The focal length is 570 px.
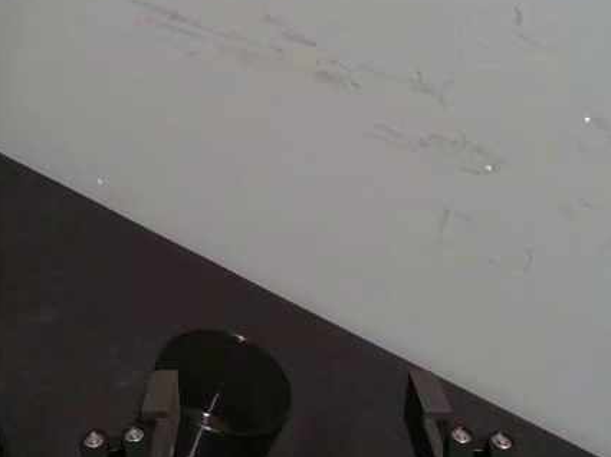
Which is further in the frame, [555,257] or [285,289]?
[285,289]

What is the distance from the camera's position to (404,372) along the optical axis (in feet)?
1.40

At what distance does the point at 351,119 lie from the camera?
0.40m

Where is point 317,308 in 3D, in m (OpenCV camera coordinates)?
(0.009, 0.064, 0.458)

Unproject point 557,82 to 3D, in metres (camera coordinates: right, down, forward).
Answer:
(0.157, -0.092, 0.361)

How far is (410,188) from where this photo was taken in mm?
407

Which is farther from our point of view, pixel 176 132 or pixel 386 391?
pixel 176 132

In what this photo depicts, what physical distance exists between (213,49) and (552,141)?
0.789ft

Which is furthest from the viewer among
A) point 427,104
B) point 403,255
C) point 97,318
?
point 403,255

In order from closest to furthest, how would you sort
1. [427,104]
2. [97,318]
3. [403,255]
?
[97,318]
[427,104]
[403,255]

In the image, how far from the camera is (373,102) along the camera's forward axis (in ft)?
1.29

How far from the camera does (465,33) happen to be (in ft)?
1.19

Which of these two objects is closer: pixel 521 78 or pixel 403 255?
pixel 521 78

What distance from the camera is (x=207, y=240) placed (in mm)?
464

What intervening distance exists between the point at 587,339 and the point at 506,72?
0.652 feet

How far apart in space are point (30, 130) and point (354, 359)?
0.33 metres

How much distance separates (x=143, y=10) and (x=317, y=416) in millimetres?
310

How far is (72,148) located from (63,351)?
0.21m

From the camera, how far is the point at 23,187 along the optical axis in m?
0.44

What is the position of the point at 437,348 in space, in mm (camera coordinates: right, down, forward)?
(102, 93, 445)

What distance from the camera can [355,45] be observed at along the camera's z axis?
381 millimetres

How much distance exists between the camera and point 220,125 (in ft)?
1.39

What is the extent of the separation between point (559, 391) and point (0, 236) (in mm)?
420
